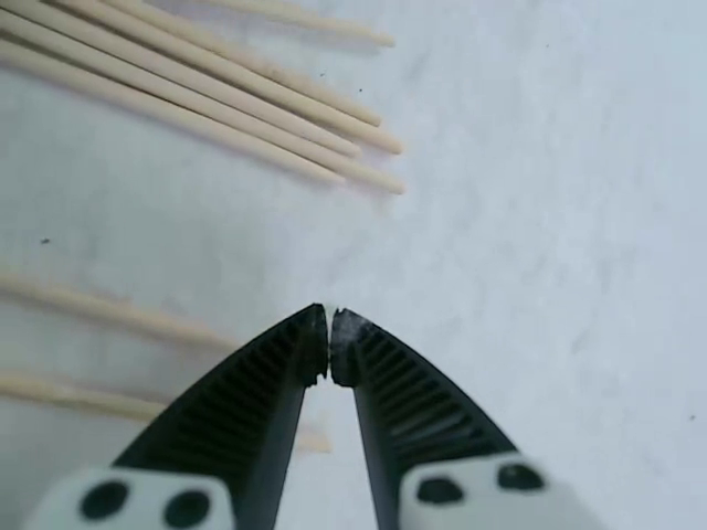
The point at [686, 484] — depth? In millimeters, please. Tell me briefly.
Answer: Close to 208 mm.
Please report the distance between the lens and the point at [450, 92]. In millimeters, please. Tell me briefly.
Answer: Roughly 195 mm from the viewpoint.
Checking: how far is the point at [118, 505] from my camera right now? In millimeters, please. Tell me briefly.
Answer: I'd say 73 mm.
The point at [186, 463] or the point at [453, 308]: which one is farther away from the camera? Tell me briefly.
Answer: The point at [453, 308].
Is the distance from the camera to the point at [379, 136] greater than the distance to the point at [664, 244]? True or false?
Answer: False
